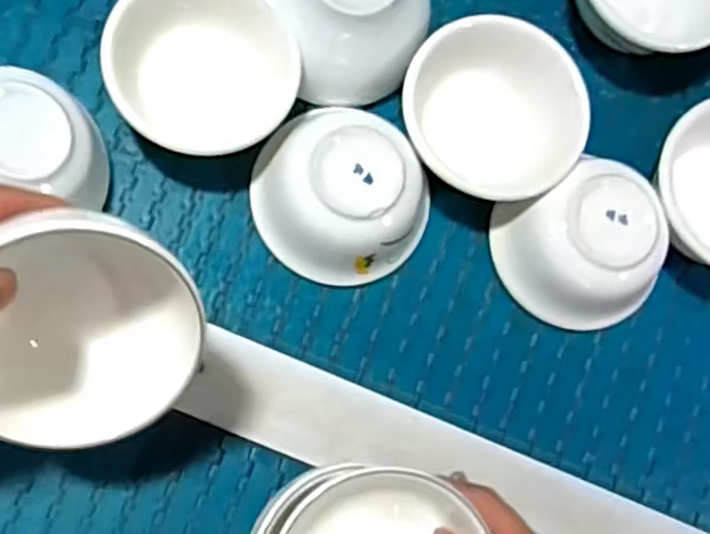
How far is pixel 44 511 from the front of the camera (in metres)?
0.37

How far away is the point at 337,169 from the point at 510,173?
0.12 metres

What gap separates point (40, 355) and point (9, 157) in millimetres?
119

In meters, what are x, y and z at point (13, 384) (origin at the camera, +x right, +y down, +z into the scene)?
(-0.150, 0.051, 0.288)

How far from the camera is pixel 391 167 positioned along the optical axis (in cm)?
43.3

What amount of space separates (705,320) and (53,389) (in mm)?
421

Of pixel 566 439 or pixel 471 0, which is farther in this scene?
pixel 471 0

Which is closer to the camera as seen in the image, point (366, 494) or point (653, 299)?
point (366, 494)

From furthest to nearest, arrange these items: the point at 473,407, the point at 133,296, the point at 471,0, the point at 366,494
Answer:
the point at 471,0 > the point at 473,407 > the point at 366,494 > the point at 133,296

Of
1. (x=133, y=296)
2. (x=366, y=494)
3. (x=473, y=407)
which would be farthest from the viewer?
(x=473, y=407)

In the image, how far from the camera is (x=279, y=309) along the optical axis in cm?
44.2

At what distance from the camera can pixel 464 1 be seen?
0.53 meters

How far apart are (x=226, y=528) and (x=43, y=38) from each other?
0.32 m

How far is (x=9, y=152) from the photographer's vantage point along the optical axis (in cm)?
35.7

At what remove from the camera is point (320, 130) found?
429mm

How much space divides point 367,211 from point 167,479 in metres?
0.20

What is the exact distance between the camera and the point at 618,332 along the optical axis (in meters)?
0.49

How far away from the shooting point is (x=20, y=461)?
374 mm

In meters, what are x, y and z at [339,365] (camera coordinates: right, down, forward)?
(-0.011, 0.062, 0.442)

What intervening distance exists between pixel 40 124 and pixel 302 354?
19.9 cm

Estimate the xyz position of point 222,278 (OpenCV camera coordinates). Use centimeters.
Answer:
(-8.3, 0.8, 43.6)

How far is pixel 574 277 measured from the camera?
1.578ft
